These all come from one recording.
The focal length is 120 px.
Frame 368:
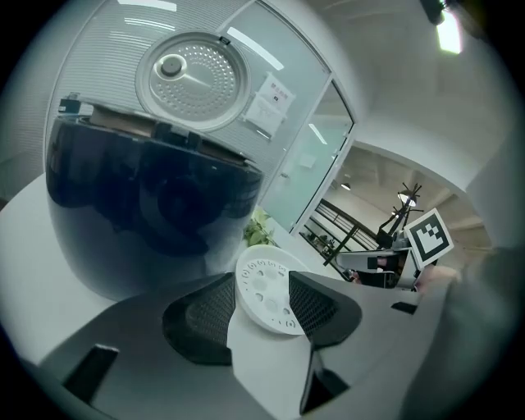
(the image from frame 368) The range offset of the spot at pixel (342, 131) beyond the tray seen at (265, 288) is 1.28m.
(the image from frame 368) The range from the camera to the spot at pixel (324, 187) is 1.82m.
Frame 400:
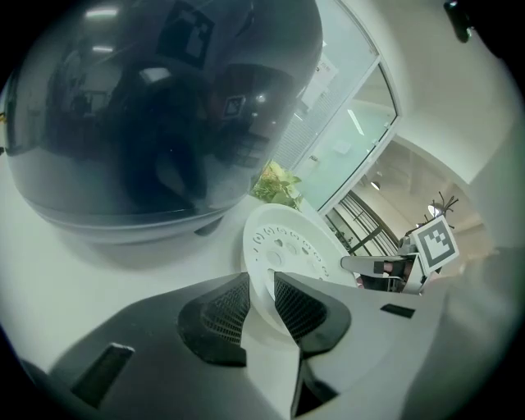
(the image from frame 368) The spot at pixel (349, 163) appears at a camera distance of 3.96m.
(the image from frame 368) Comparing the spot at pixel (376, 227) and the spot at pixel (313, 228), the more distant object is the spot at pixel (376, 227).
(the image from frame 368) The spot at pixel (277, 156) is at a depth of 1.19m.
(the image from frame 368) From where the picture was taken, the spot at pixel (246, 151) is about 1.03m away.
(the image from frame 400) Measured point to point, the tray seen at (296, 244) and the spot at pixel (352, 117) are 1.61m apart.
